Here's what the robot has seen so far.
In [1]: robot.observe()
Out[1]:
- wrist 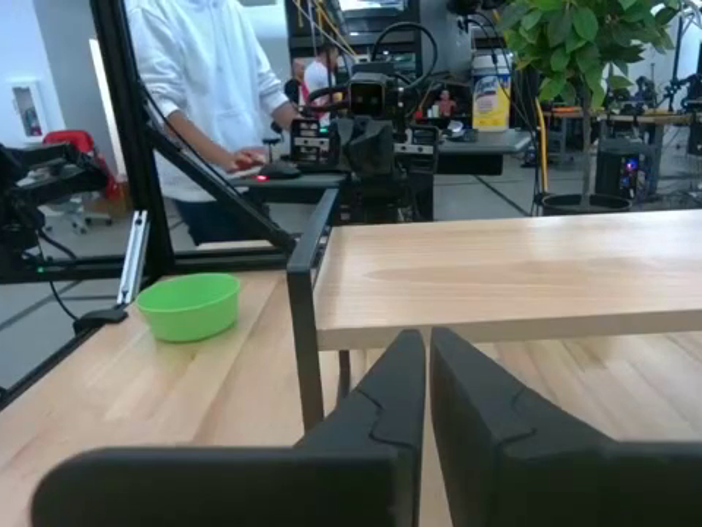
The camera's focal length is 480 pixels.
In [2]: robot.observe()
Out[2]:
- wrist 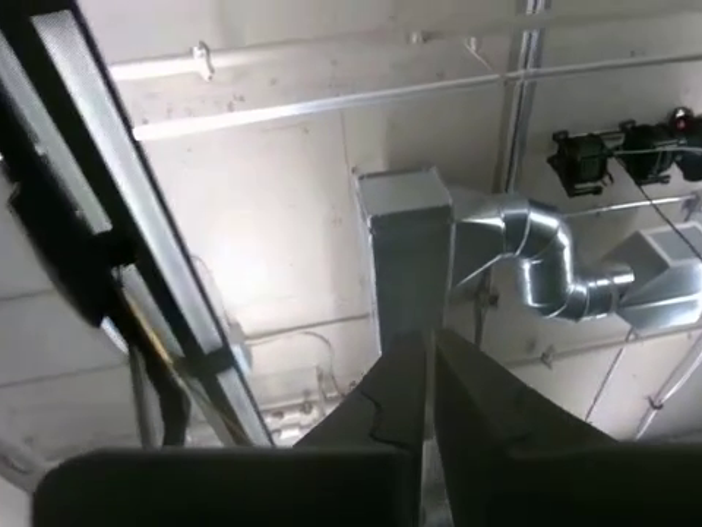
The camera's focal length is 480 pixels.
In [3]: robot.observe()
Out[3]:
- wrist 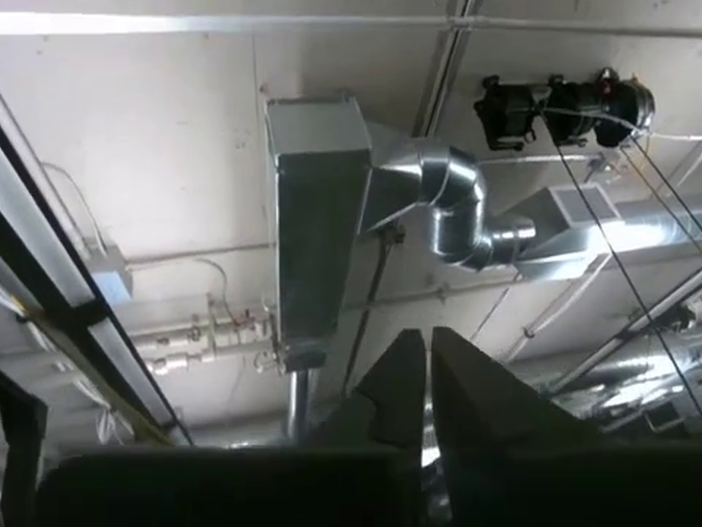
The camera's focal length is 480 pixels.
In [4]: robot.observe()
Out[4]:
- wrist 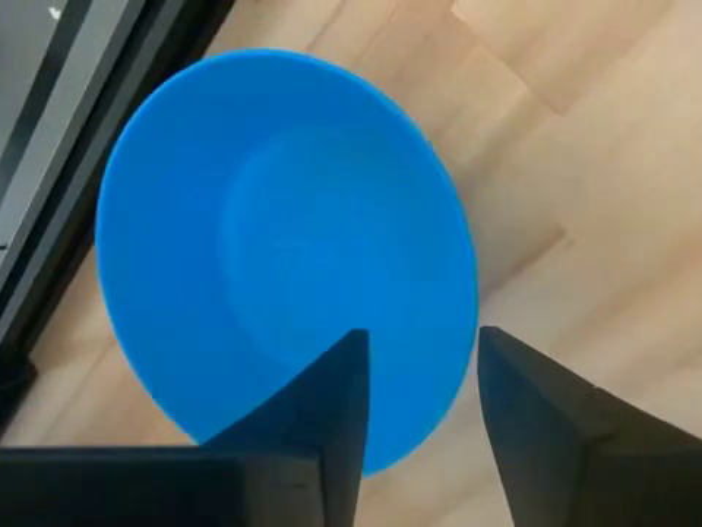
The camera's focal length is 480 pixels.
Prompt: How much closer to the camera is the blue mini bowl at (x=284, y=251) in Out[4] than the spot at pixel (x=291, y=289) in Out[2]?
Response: 270.4 cm

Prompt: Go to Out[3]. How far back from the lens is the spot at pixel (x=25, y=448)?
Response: about 80.9 cm

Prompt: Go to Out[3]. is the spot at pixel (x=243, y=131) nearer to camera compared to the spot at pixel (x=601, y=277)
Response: yes

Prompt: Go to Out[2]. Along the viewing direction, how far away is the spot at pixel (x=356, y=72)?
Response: about 190.1 cm

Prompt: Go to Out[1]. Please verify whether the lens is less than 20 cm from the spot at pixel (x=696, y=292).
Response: no

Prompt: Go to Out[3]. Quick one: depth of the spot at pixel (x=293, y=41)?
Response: about 185.1 cm

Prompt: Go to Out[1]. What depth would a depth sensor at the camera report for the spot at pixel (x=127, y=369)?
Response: about 50.3 cm

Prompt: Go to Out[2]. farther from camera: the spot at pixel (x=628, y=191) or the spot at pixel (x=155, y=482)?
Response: the spot at pixel (x=628, y=191)

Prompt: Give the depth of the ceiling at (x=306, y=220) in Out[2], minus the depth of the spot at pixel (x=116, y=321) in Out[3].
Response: 79.2 cm

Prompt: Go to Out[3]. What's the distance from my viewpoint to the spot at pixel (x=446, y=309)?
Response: about 430.3 cm

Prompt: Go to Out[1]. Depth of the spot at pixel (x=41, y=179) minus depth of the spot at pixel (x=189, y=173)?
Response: about 12.2 cm

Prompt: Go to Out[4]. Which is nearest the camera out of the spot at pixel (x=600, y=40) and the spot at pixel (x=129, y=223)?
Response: the spot at pixel (x=600, y=40)

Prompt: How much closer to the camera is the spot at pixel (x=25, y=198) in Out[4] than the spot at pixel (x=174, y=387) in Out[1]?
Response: 25.0 cm

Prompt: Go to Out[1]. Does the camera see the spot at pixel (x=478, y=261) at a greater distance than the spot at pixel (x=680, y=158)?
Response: no

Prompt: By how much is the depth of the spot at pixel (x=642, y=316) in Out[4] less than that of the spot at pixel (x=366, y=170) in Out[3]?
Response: 185.4 cm

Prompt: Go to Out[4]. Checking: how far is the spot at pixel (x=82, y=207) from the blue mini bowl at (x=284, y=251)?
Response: about 9.5 cm

